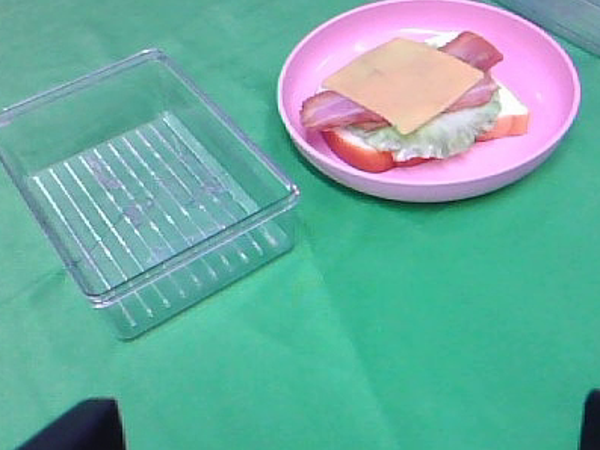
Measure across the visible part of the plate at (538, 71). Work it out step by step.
Real size ≈ 20.6 cm
Edge pixels: (278, 99), (579, 99)
Size in pixels = 579 - 278 = 301 px
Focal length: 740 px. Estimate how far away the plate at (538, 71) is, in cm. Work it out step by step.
Depth = focal length · real size / size in pixels = 740 · 20.6 / 301 = 50.6 cm
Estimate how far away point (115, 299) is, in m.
0.40
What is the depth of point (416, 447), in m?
0.38
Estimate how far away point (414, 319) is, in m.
0.43
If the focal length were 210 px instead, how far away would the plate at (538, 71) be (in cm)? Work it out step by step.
Depth = focal length · real size / size in pixels = 210 · 20.6 / 301 = 14.4 cm
